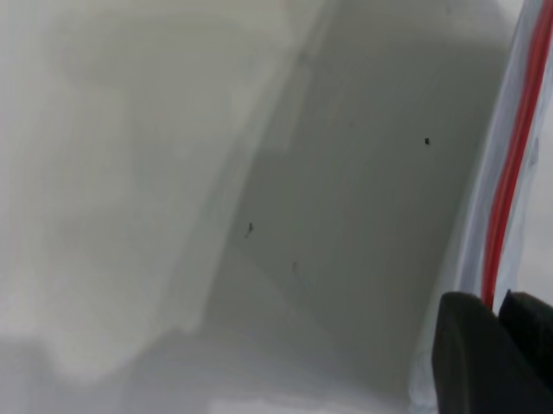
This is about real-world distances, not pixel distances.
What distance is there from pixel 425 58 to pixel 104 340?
0.873ft

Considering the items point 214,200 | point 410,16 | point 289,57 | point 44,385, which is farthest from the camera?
point 410,16

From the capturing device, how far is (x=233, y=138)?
0.258 m

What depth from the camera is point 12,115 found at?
0.214 metres

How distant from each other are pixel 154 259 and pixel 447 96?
22.8 centimetres

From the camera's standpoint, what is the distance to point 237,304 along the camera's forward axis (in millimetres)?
236

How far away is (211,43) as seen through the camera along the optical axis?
10.55 inches

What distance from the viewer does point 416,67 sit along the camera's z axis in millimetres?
345

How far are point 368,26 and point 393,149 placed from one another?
3.32 inches

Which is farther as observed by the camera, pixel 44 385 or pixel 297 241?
pixel 297 241

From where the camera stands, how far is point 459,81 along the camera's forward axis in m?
0.360

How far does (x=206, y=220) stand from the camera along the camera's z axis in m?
0.238

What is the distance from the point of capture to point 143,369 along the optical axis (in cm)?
21.5

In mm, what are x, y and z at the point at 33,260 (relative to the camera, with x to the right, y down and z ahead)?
(-95, 18, 204)

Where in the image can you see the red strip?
(510, 191)

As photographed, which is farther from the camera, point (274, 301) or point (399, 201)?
point (399, 201)

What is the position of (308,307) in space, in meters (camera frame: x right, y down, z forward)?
(0.012, 0.046, 0.257)

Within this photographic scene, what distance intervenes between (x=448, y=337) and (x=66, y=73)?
0.619 feet
